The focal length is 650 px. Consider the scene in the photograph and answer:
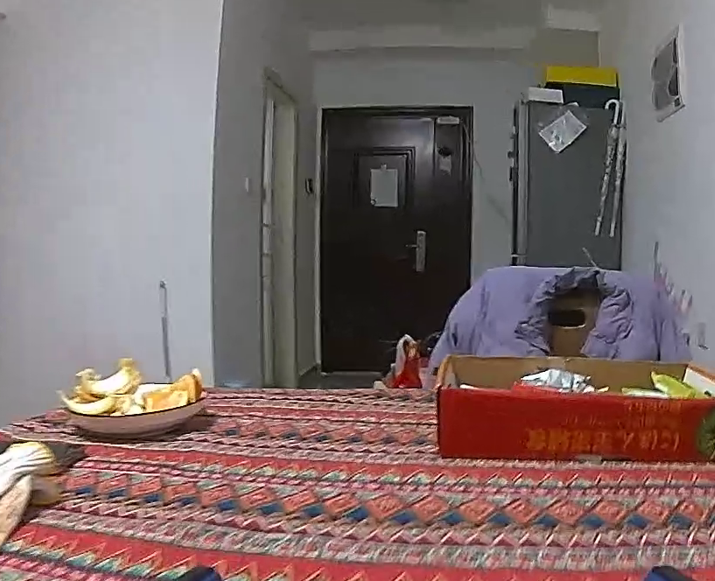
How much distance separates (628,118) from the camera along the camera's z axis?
9.895 feet

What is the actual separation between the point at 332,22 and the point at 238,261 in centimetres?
215.4

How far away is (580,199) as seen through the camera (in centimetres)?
319.9

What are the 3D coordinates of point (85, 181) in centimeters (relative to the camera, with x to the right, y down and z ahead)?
(-137.0, -58.9, 308.6)

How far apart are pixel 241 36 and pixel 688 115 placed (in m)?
2.241

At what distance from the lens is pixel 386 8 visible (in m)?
4.281

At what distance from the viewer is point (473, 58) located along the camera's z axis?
485.2 cm

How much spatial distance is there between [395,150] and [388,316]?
1.299 metres

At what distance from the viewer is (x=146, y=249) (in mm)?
3060

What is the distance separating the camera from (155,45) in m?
3.006

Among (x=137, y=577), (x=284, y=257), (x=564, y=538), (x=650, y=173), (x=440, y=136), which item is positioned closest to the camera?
(x=137, y=577)

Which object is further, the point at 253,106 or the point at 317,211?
the point at 317,211

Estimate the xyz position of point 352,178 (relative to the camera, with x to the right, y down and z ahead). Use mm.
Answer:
(-52, -879, 5107)

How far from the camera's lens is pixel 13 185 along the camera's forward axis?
10.334ft

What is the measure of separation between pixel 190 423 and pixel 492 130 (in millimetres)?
4568

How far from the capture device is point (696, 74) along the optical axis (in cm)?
205.1

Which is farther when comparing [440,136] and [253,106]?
[440,136]
